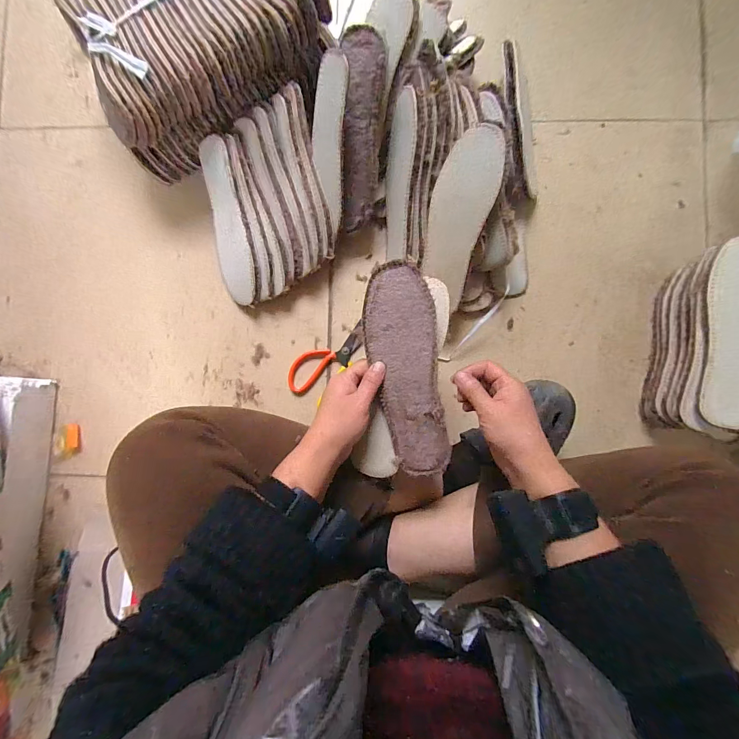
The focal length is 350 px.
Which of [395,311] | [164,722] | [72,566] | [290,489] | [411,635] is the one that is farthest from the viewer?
[72,566]

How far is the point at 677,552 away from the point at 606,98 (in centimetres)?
66.9

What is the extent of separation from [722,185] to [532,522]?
0.63m

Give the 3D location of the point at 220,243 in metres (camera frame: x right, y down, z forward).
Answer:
(-0.245, -0.207, 0.583)

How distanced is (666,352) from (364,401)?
0.48 metres

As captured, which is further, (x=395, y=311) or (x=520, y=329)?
(x=520, y=329)

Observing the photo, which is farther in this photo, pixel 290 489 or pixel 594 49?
pixel 594 49

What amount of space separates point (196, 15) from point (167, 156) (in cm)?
18.3

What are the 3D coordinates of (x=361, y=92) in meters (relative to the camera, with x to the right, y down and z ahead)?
(-0.010, -0.359, 0.462)

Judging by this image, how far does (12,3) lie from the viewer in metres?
0.66

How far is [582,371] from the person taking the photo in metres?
0.57

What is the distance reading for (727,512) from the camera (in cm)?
32.5

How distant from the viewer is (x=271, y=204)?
544 mm

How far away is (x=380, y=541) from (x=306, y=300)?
1.261ft

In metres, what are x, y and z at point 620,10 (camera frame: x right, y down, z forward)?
(0.424, -0.606, 0.604)

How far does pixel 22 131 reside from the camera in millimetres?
653

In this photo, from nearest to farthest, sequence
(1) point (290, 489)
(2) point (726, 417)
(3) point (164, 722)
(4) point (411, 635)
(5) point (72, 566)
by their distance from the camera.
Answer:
(3) point (164, 722)
(4) point (411, 635)
(1) point (290, 489)
(2) point (726, 417)
(5) point (72, 566)

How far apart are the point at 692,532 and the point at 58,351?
919mm

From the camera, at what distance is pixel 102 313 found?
2.045 feet

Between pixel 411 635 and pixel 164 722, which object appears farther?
pixel 411 635

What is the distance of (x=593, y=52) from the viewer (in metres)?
0.60

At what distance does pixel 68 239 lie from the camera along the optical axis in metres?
0.64

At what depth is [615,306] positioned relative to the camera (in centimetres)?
57.2
